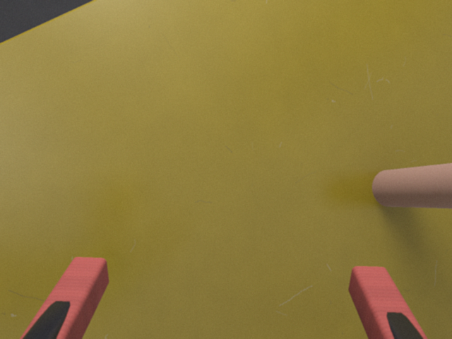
lens-to-cylinder distance - 255 mm
the point at <41, 302> from fingertips, gripper axes - Left 116 mm, down 95 mm, forward 93 mm
end effector to the point at <445, 115> axial - 236 mm
the cylinder left-right relation to gripper - Right
end effector tip to the point at <26, 246> distance - 175 mm
the point at <445, 115> lateral position vs fingertips - Right 183 mm
